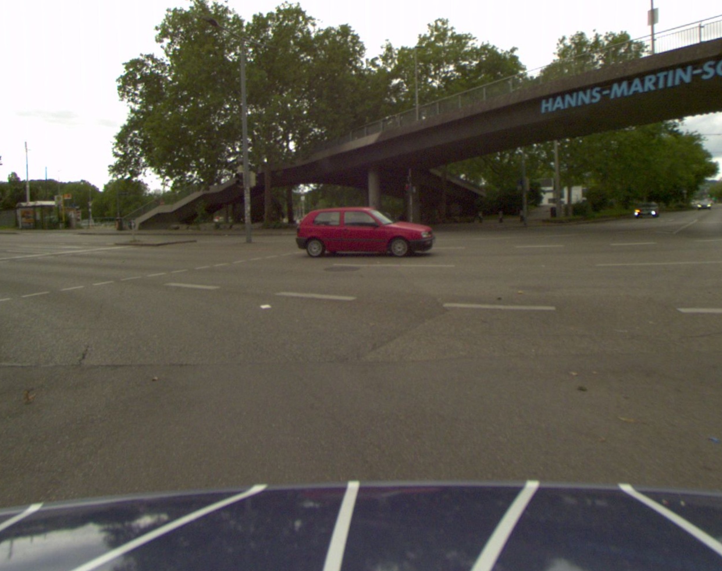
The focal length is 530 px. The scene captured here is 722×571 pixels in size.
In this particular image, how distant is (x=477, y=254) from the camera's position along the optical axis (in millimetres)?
14069

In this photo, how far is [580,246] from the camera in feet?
51.1

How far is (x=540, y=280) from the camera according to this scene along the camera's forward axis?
984cm

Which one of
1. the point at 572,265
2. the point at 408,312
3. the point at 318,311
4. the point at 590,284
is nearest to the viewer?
the point at 408,312

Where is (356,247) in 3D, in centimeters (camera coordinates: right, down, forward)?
(-11, -113, 1475)

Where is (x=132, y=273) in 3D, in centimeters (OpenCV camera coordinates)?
(-595, -35, 1379)

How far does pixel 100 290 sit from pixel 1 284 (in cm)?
357

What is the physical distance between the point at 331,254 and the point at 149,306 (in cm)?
668

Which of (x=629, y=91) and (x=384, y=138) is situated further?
(x=384, y=138)

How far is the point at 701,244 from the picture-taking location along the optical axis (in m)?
15.3

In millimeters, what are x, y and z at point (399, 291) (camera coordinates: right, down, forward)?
(642, 65, 8969)

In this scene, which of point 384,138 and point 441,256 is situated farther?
point 384,138

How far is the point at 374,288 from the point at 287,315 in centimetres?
187

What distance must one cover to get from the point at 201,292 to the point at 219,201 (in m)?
34.0

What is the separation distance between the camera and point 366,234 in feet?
48.2

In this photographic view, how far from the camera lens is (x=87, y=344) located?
689 centimetres

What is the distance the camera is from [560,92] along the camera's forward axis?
71.6 feet

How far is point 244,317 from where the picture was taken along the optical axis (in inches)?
321

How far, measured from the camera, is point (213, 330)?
736 centimetres

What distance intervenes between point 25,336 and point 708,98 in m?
24.5

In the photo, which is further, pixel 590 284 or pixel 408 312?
pixel 590 284

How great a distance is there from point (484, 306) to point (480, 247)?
8.56 meters

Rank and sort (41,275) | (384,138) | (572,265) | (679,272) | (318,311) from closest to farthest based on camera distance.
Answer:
(318,311) → (679,272) → (572,265) → (41,275) → (384,138)
